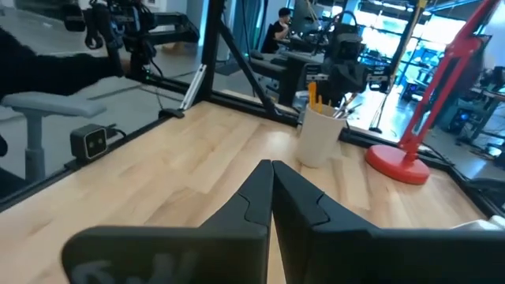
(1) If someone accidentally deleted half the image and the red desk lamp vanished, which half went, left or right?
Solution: right
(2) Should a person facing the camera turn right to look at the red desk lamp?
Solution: no
